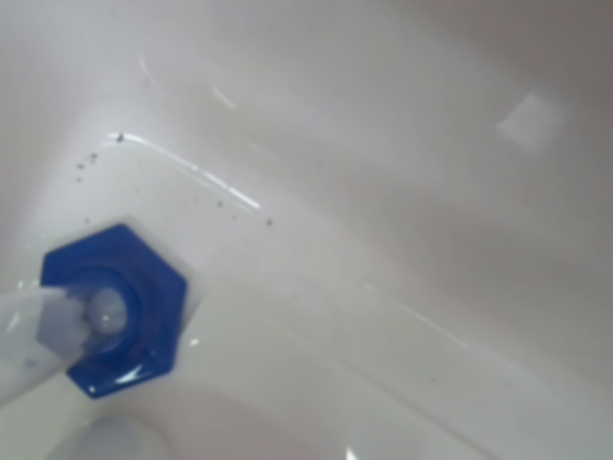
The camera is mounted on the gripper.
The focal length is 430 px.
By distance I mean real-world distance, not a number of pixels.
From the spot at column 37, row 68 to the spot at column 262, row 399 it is 104 mm.
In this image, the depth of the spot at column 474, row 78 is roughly 119 mm.
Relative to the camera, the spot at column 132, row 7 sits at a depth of 111 mm.
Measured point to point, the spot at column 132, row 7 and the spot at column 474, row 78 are 85 mm apart.
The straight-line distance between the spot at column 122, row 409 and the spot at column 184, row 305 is 32 mm.
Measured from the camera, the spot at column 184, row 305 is 108 mm away.
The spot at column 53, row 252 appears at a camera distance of 102 mm.
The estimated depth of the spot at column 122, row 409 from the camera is 103 mm.
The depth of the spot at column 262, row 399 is 110 mm.
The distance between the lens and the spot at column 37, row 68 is 107 mm.
